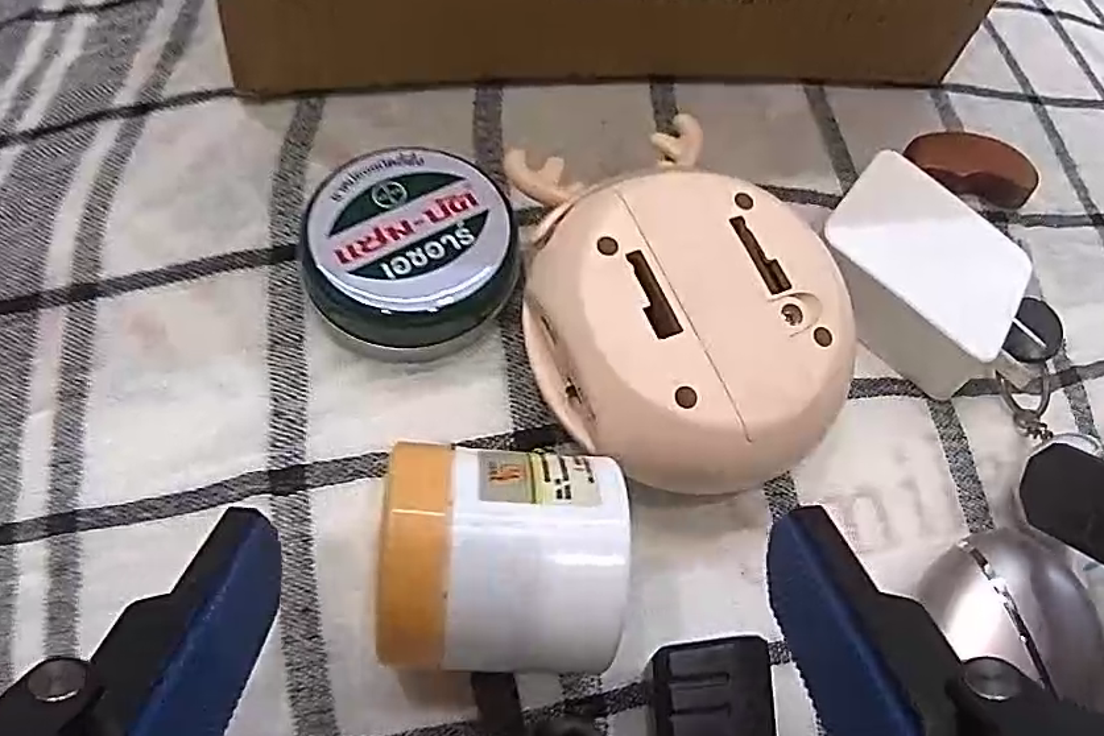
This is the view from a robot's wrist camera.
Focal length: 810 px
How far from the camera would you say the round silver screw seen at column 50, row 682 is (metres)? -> About 0.068 m from the camera.
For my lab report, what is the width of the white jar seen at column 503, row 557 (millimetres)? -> I'd estimate 39 mm.
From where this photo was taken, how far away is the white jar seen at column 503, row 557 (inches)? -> The depth is 4.7 in.
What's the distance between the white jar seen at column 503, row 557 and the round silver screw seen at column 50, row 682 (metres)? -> approx 0.069 m
